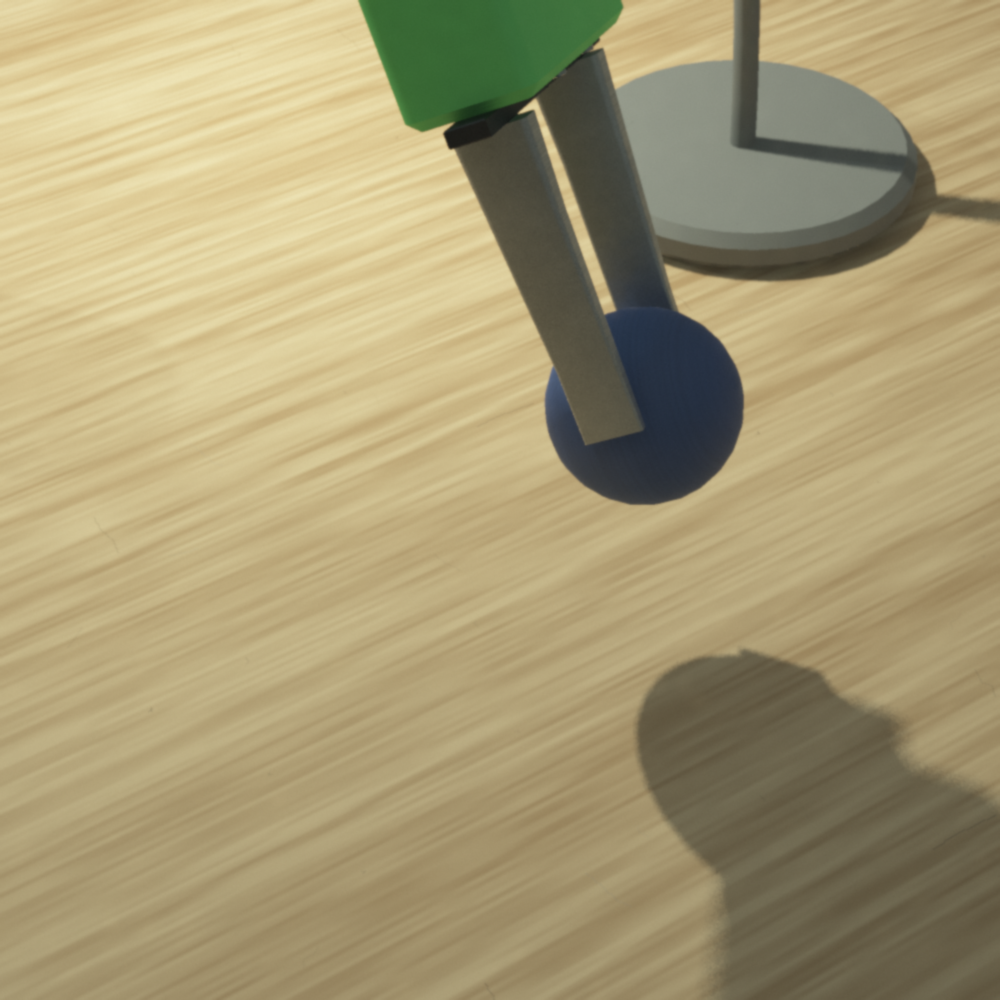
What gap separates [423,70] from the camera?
0.715 metres

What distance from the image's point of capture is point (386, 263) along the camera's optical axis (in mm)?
1017

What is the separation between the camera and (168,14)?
3.888 feet

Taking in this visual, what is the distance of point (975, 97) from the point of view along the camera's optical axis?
3.654ft

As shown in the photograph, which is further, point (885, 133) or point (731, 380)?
point (885, 133)

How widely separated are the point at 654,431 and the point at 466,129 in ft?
0.398

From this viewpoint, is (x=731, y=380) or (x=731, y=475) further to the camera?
(x=731, y=475)

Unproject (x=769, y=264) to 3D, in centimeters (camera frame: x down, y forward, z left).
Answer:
(-9.9, 100.3, -11.3)

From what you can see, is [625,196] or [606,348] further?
[625,196]

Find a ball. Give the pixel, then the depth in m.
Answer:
[671, 407], 0.768 m

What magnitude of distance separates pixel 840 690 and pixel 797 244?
251mm

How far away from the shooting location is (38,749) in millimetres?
802

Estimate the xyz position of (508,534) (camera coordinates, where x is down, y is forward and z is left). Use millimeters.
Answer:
(13, 882, -3)

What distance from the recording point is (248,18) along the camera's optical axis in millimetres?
1181

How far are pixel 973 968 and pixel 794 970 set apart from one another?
5.4 centimetres

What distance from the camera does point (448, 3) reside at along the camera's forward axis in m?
0.704

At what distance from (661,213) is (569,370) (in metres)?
0.268

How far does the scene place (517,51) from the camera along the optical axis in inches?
27.78
